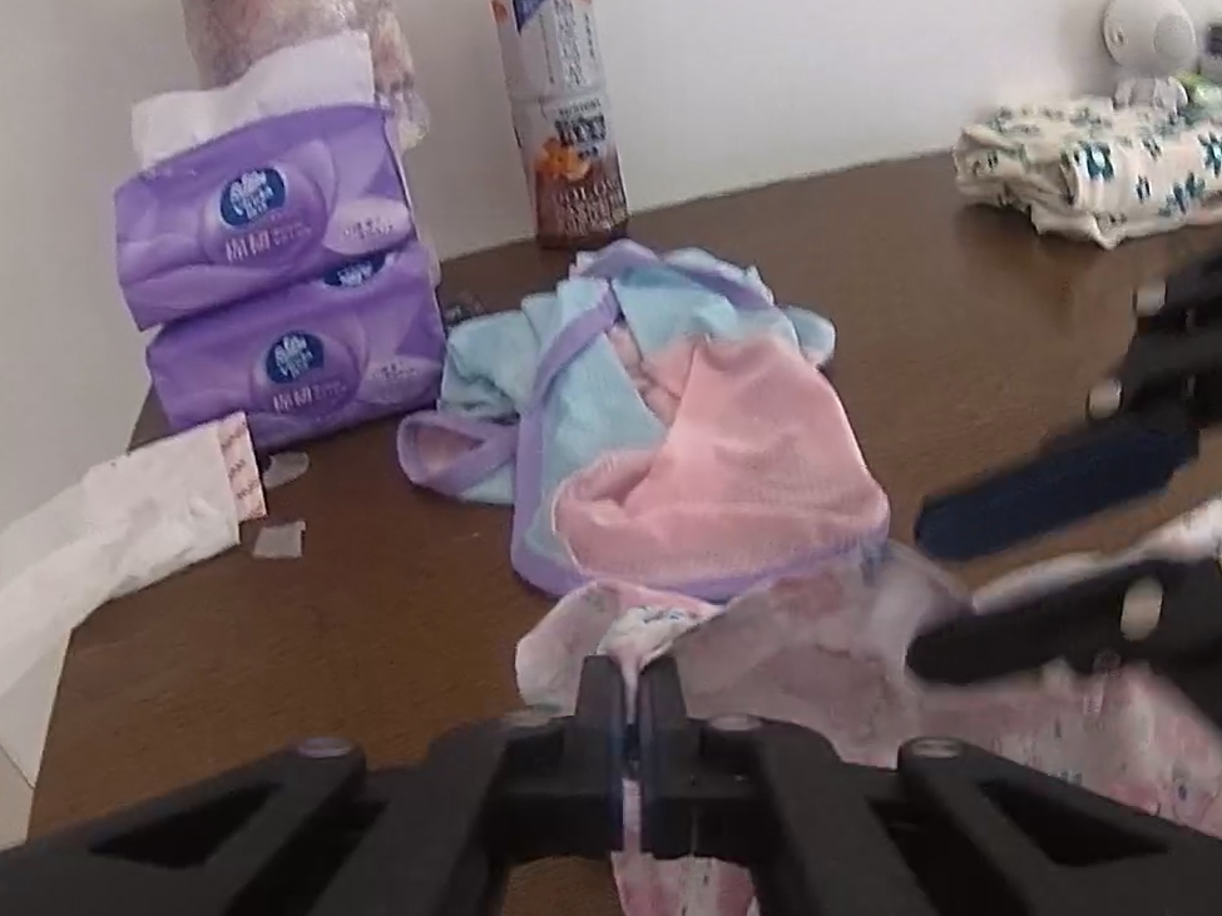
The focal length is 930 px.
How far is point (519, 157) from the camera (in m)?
0.611
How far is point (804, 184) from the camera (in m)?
0.648
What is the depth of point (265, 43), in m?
0.432
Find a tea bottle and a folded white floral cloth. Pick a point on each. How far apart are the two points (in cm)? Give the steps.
Tea bottle: pixel (562, 90), depth ≈ 54.3 cm
Folded white floral cloth: pixel (1103, 172), depth ≈ 47.6 cm
Gap in the image plane ≈ 32.4 cm
Depth gap = 54.3 - 47.6 = 6.7 cm
Total distance = √(gap in the image plane² + depth gap²) = √(32.4² + 6.7²) = 33.1 cm
